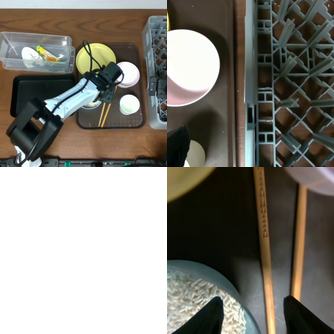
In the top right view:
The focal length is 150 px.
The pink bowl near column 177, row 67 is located twenty-three centimetres from the end effector's fingertips.
